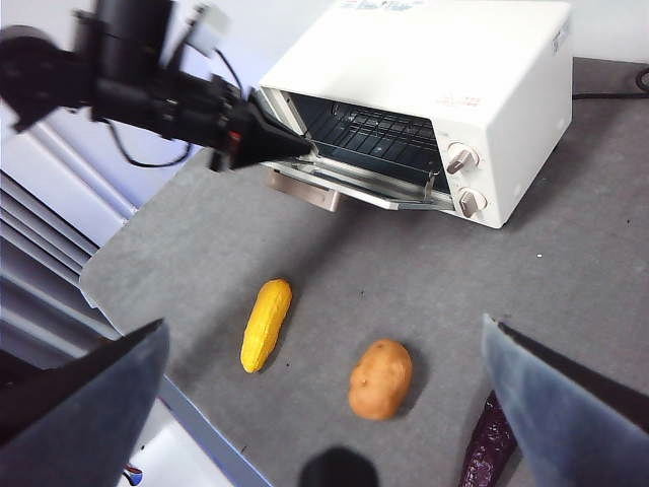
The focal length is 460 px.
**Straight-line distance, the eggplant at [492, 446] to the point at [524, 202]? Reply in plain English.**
0.323 m or so.

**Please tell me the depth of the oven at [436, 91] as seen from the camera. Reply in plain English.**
The oven at [436, 91] sits about 0.494 m away.

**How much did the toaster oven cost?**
I can't tell the toaster oven's price from the photo.

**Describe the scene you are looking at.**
A white toaster oven with its door open sits on a dark grey surface, with a robot arm reaching in near the door. In front of it lie a yellow corn-like item, a brown potato and a long dark purple item. My gripper's fingers are visible at the bottom corners of the view.

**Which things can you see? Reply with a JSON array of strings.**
["white toaster oven", "black robot arm", "yellow corn-like item", "brown potato", "dark purple elongated item", "grey tabletop", "black cable", "gripper fingers"]

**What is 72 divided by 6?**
It's 12.

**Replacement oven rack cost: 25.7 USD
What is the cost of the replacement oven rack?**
25.7 USD

